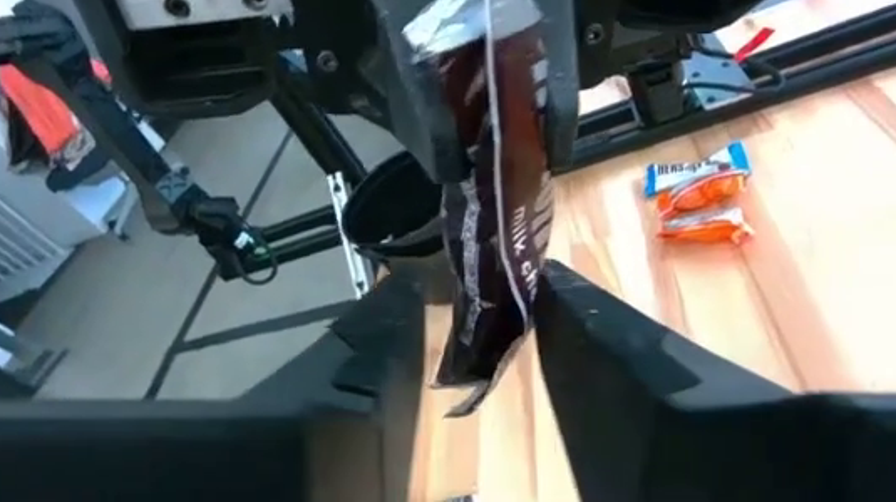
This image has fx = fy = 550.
Image up/down needed from the gripper axis for the dark brown wrapped candy bar at pixel <484, 186> = up
